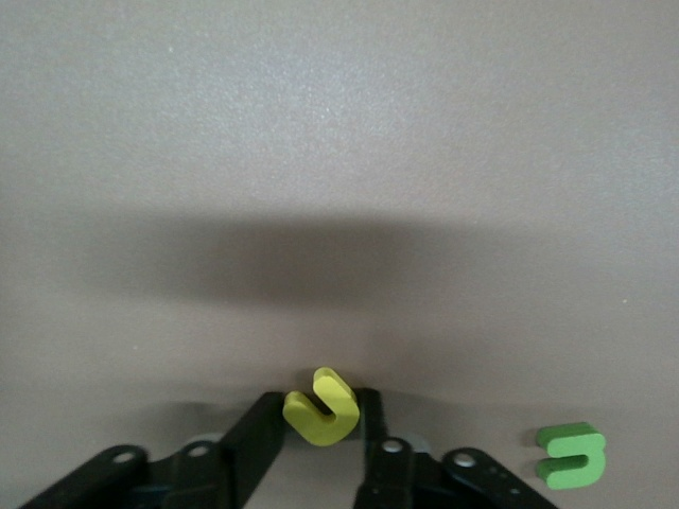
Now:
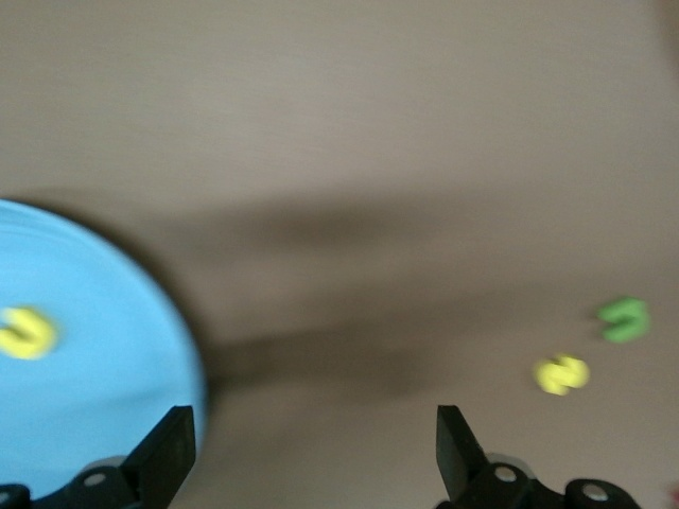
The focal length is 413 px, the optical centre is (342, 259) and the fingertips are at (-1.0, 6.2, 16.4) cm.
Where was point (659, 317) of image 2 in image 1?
[614, 466]
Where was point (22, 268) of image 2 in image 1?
out of view
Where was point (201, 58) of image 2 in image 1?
out of view
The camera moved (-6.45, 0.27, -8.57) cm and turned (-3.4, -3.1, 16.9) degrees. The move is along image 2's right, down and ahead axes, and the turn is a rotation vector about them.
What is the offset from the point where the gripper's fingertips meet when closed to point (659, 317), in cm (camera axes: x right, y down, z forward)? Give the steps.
In image 1: (614, 466)
Lens distortion: small
Corrected for the turn = (614, 466) rotated by (3.4, 3.1, -16.9) degrees = (687, 353)
Shift in y = 353 - 317 = 36 px
Pixels from centre = 353 - 259 = 94 px
Depth = (focal length * move down - pixels from centre * move ahead) / shift = (413 * 0.27 - 94 * (-8.57)) / 36 = (111.51 - (-805.58)) / 36 = 917.09 / 36 = 25.5 cm
Right of the camera ~ 19.8 cm
Down from the camera ~ 3.7 cm
Offset = (right, down, depth) - fingertips = (19.8, 3.7, 25.5) - (-1.0, 6.2, 16.4) = (20.8, -2.5, 9.1) cm
Between the fingers? no
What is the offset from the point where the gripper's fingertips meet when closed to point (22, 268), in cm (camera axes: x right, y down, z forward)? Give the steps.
In image 1: out of view, so can't triangulate
Estimated depth ~ 20.2 cm
Right of the camera ~ -15.9 cm
Down from the camera ~ 0.5 cm
Offset = (right, down, depth) - fingertips = (-15.9, 0.5, 20.2) - (-1.0, 6.2, 16.4) = (-14.9, -5.7, 3.8) cm
Between the fingers? no
